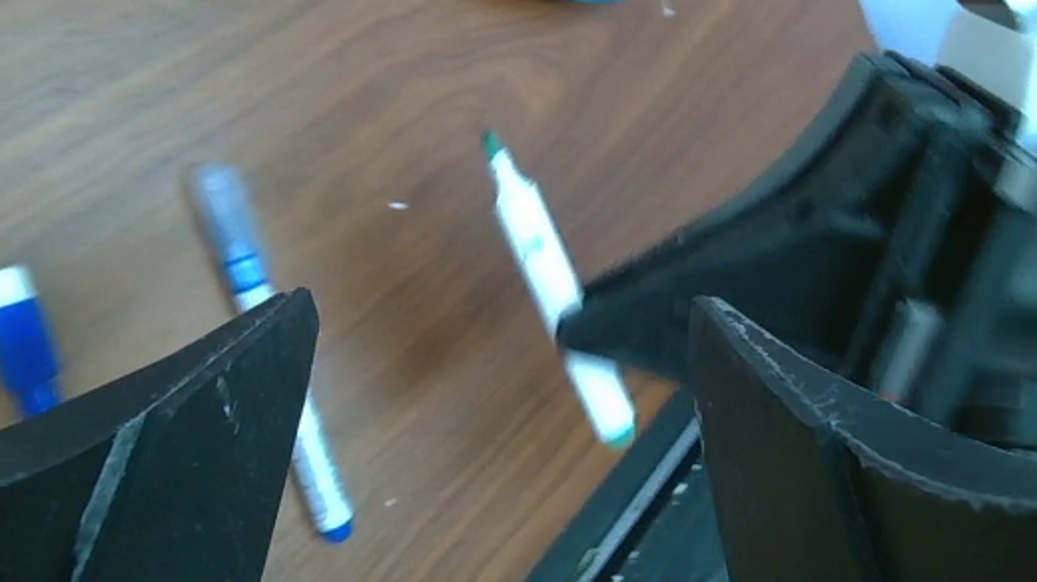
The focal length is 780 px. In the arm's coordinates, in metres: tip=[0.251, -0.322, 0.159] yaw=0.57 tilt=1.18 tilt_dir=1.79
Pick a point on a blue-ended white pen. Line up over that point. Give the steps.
Blue-ended white pen: pixel (220, 196)
Where the gripper would land: (233, 329)
Offset right in the image ≈ -0.010 m
Offset up in the image ≈ 0.042 m
Image right, in the arm's axes = (cos(yaw), sin(yaw)) = (cos(0.57), sin(0.57)) = (0.842, 0.540)
Image up, in the arm's axes = (-sin(yaw), cos(yaw)) = (-0.540, 0.842)
Move = offset right × image right + offset up × image up = -0.010 × (0.842, 0.540) + 0.042 × (-0.540, 0.842) = (-0.031, 0.030) m
Target = tip + move = (0.251, -0.322) + (-0.031, 0.030) = (0.220, -0.292) m
Distance to move = √((-0.031)² + 0.030²) = 0.043 m
Lined up before the move (within 0.02 m)? 0.043 ≥ 0.02, so no
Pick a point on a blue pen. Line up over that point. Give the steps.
Blue pen: pixel (2, 295)
Where the gripper would land: (233, 329)
Offset right in the image ≈ -0.067 m
Offset up in the image ≈ 0.007 m
Image right, in the arm's axes = (cos(yaw), sin(yaw)) = (cos(0.57), sin(0.57)) = (0.842, 0.540)
Image up, in the arm's axes = (-sin(yaw), cos(yaw)) = (-0.540, 0.842)
Move = offset right × image right + offset up × image up = -0.067 × (0.842, 0.540) + 0.007 × (-0.540, 0.842) = (-0.060, -0.030) m
Target = tip + move = (0.251, -0.322) + (-0.060, -0.030) = (0.191, -0.352) m
Distance to move = √((-0.060)² + (-0.030)²) = 0.067 m
Lined up before the move (within 0.02 m)? 0.067 ≥ 0.02, so no
